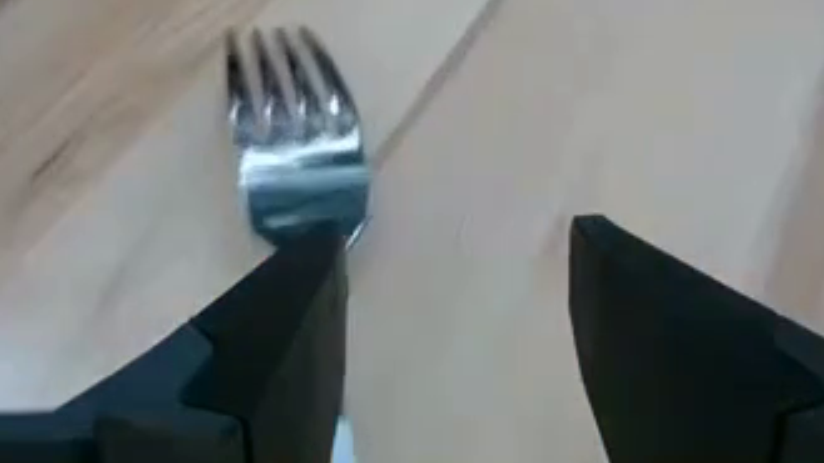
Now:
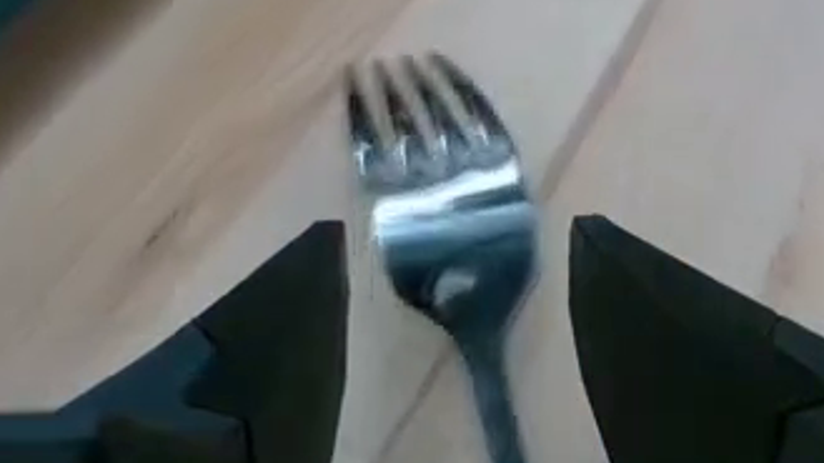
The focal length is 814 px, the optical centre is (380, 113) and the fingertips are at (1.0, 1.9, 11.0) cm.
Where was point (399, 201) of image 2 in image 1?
[261, 155]
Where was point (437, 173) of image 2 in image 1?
[294, 134]
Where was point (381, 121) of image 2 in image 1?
[254, 84]
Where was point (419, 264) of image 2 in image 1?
[272, 207]
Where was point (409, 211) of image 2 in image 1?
[268, 165]
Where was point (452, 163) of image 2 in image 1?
[307, 127]
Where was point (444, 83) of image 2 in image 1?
[308, 56]
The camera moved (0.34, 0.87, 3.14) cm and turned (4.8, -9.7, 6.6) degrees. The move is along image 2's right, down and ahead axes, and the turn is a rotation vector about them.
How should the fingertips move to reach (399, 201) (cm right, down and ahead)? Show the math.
Same point in image 1: (261, 155)
Lens distortion: small
With the camera's turn undone = (261, 155) rotated by (-4.8, 9.7, -6.6) degrees = (409, 229)
Disparity in y = 229 − 201 = 28 px
Pixels from centre = 229 − 113 = 116 px
Depth = (focal length × move down − pixels from centre × move ahead) / disparity = (814 × 0.87 − 116 × 3.14) / 28 = (708.18 − 364.24) / 28 = 343.94 / 28 = 12.3 cm
Right of the camera = (x − centre x) × depth / focal length = (399 − 380) × 12.3 / 814 = 0.3 cm
Down from the camera = (y − centre y) × depth / focal length = (201 − 113) × 12.3 / 814 = 1.3 cm
Offset = (right, down, depth) − fingertips = (0.3, 1.3, 12.3) − (1.0, 1.9, 11.0) = (-0.7, -0.6, 1.3) cm
Between the fingers? maybe
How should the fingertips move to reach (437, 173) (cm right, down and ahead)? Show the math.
Same point in image 1: (294, 134)
Lens distortion: small
With the camera's turn undone = (294, 134) rotated by (-4.8, 9.7, -6.6) degrees = (439, 204)
Disparity in y = 204 − 173 = 31 px
Pixels from centre = 204 − 113 = 91 px
Depth = (focal length × move down − pixels from centre × move ahead) / disparity = (814 × 0.87 − 91 × 3.14) / 31 = (708.18 − 285.74) / 31 = 422.44 / 31 = 13.6 cm
Right of the camera = (x − centre x) × depth / focal length = (437 − 380) × 13.6 / 814 = 1.0 cm
Down from the camera = (y − centre y) × depth / focal length = (173 − 113) × 13.6 / 814 = 1.0 cm
Offset = (right, down, depth) − fingertips = (1.0, 1.0, 13.6) − (1.0, 1.9, 11.0) = (0.0, -0.9, 2.6) cm
Between the fingers? no
